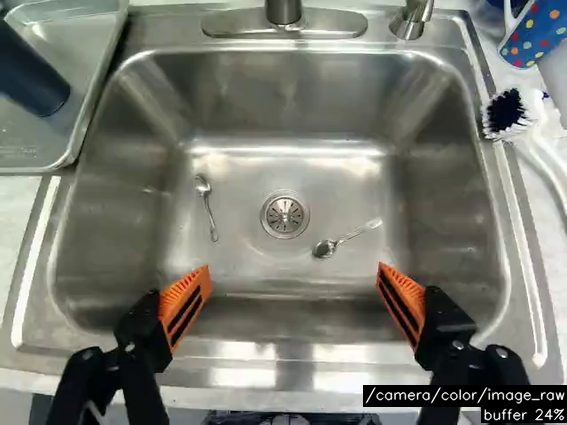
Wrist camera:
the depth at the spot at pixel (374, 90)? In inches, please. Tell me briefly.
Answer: The depth is 15.1in.
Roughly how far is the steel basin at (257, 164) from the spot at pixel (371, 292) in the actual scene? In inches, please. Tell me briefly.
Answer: Estimated: 14.8in.
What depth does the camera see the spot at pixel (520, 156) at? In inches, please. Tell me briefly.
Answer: 10.8in.
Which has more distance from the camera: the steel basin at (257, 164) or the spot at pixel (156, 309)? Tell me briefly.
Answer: The steel basin at (257, 164) is farther.
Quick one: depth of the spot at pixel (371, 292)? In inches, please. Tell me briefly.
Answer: About 16.8in.
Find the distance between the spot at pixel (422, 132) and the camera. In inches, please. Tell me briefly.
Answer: It's about 15.3in away.
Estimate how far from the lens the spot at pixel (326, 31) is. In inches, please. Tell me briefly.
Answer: Its depth is about 12.6in.
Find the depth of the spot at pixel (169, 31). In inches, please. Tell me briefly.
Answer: Roughly 13.2in.
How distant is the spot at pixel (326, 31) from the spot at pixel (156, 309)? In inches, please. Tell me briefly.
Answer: That's roughly 16.4in.
